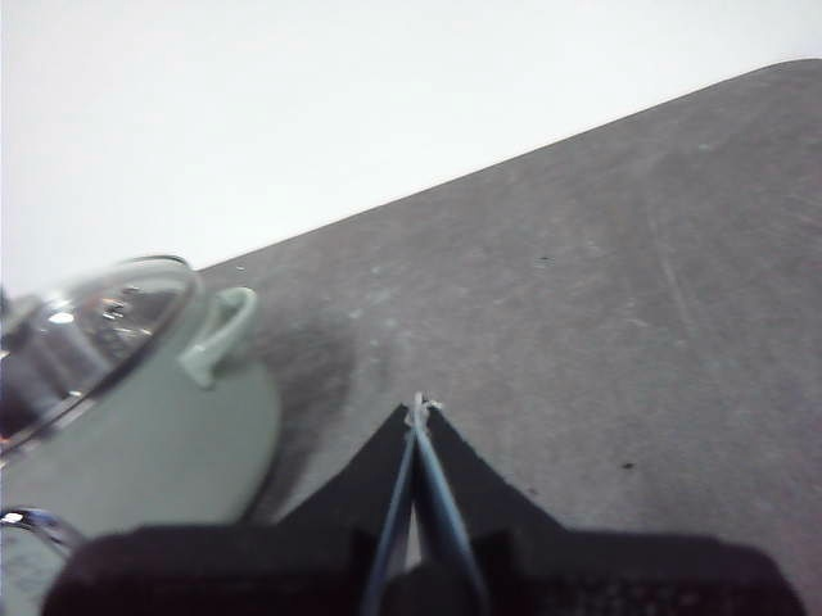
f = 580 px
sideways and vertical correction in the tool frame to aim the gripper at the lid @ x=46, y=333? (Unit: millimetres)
276 mm to the left / 102 mm down.
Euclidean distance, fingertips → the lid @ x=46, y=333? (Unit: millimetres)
Roughly 406 mm.
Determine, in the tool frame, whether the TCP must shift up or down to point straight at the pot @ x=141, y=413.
Down.
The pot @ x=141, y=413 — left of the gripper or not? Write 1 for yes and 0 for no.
1
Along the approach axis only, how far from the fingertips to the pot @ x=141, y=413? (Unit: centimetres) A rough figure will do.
Roughly 15 cm.
